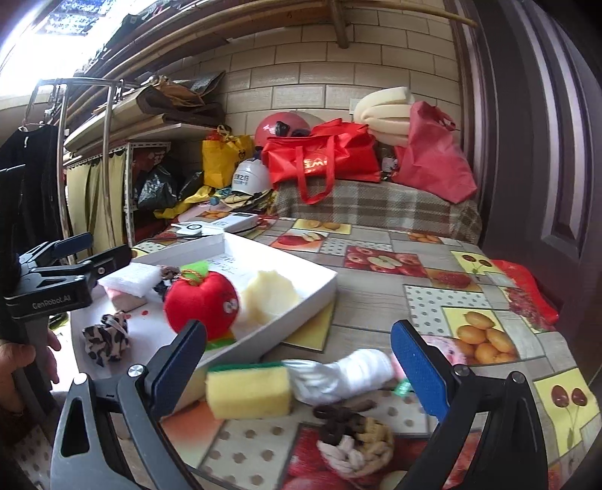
**Question:** Is the spot at pixel [296, 168] at a shallower depth than the spot at pixel [397, 262]?
**Answer:** no

**Question:** Say the depth of the spot at pixel [213, 427]. In inches, please. Answer in a sentence.
**Answer:** Measured from the camera, the spot at pixel [213, 427] is 5.2 inches away.

**Question:** Camera-to-spot at pixel [242, 93] range (inches)? Answer in a sentence.
**Answer:** The camera sees the spot at pixel [242, 93] at a depth of 39.7 inches.

**Question:** What distance separates the spot at pixel [312, 341] from the camera (inches)? Answer in a sentence.
**Answer:** The spot at pixel [312, 341] appears at a camera distance of 9.3 inches.

**Question:** Would you say the spot at pixel [232, 391] or the spot at pixel [301, 210] is farther from the camera? Answer in a sentence.
**Answer:** From the camera's viewpoint, the farther of the spot at pixel [232, 391] and the spot at pixel [301, 210] is the spot at pixel [301, 210].

